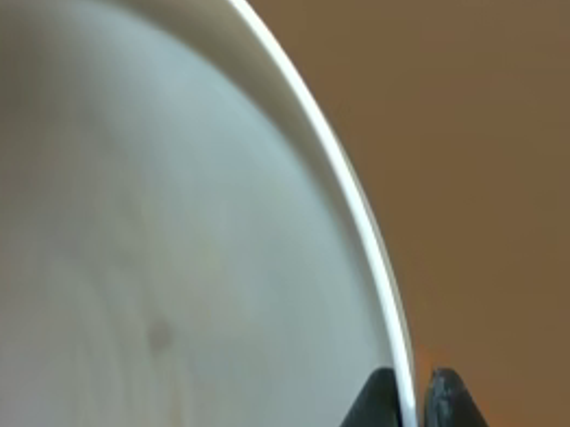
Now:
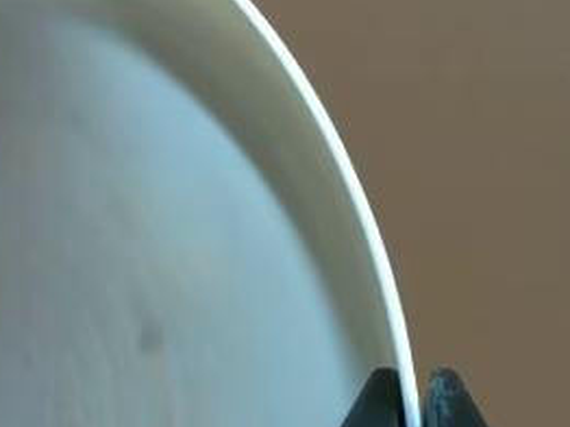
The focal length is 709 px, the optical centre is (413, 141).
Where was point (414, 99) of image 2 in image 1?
[485, 41]
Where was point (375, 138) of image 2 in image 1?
[454, 90]
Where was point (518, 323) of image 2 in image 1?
out of view
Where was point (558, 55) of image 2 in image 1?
out of view
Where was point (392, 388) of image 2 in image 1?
on the gripper
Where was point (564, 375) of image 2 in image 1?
out of view
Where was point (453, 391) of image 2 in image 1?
on the gripper
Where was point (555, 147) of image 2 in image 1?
out of view
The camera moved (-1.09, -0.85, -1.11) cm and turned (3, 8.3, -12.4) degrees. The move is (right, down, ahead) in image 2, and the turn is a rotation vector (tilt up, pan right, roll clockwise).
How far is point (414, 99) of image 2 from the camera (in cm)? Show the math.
Match in image 1: (485, 41)
Lens distortion: small
Corrected for the turn = (485, 41) rotated by (-3, -8.3, 12.4) degrees = (398, 85)
Shift in x = 398 - 414 = -16 px
Pixels from centre = 398 - 413 = -15 px
Depth = (focal length * move right - pixels from centre * move ahead) / shift = (709 * (-1.09) - (-15) * (-1.11)) / (-16) = (-772.81 - 16.65) / (-16) = -789.46 / (-16) = 49.3 cm
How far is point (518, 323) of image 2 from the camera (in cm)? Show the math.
Match in image 1: out of view, so can't triangulate
Depth ~ 49.8 cm
